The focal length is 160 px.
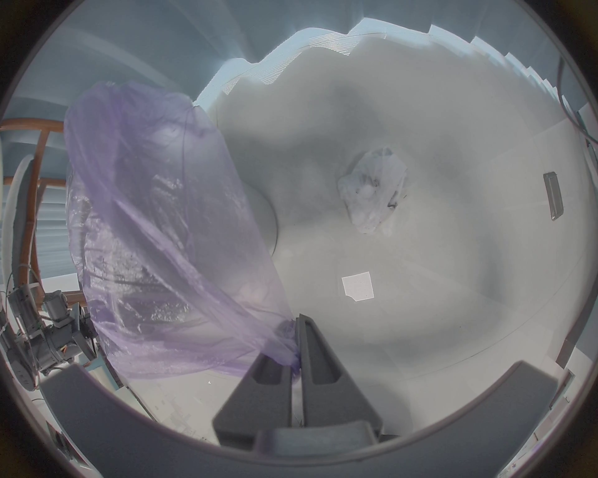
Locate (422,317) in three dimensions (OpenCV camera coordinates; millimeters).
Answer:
(220, 138, 223)

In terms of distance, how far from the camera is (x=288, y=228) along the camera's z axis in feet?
0.905

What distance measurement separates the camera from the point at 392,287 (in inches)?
9.32

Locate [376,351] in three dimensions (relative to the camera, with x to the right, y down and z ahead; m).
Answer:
(0.146, 0.209, 0.244)

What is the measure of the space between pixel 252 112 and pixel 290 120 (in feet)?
0.333

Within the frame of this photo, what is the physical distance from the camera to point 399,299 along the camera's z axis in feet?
0.768

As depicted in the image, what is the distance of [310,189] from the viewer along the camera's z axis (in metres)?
0.264

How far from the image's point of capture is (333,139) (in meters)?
0.250

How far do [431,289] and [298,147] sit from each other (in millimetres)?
340

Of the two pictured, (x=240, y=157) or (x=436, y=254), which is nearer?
(x=436, y=254)

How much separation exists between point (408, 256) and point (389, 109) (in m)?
0.269

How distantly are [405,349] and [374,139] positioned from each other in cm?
38.3

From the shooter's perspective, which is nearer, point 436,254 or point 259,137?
point 436,254

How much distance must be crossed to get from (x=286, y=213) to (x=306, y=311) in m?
0.179

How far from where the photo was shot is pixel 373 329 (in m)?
0.246

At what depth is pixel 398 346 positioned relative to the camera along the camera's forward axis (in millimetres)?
234

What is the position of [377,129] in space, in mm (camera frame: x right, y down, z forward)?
(138, -191, 231)

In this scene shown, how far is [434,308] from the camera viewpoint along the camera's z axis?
218 millimetres

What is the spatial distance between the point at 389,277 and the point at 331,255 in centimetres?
10.4

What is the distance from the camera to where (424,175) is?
8.47 inches
